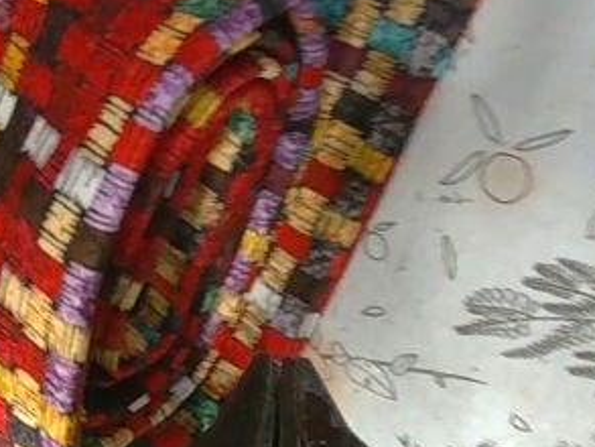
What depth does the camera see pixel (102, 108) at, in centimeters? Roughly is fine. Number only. 12
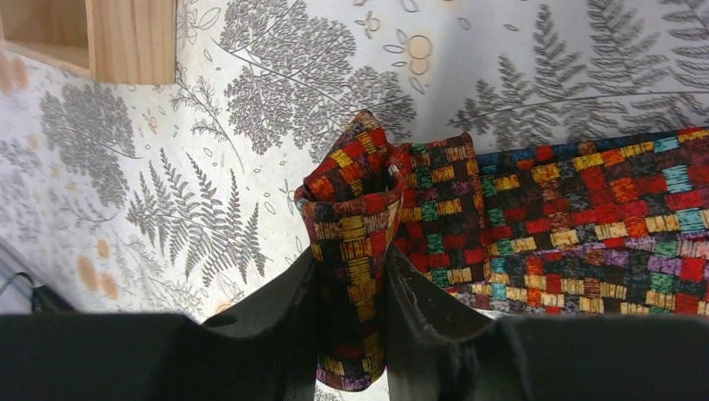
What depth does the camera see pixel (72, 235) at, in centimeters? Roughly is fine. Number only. 39
